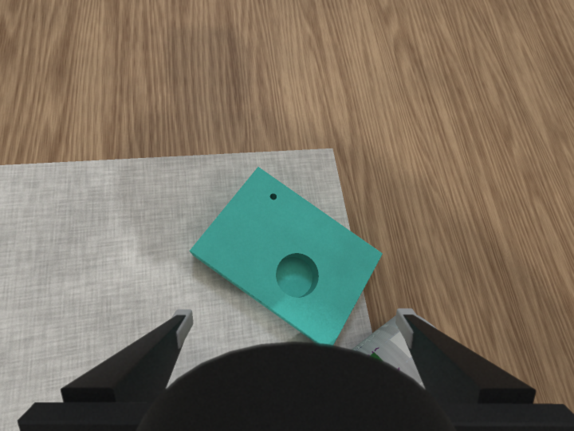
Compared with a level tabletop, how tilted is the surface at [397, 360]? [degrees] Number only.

38

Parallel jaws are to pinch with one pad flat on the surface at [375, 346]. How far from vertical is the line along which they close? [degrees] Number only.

69

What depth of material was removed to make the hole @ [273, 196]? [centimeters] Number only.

0.8

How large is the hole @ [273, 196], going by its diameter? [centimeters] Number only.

0.5

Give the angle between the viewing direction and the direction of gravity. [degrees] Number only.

20

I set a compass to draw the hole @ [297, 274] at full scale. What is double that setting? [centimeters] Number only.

2.8

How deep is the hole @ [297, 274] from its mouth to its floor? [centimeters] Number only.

1.6

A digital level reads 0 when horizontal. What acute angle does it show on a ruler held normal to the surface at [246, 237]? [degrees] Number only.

90

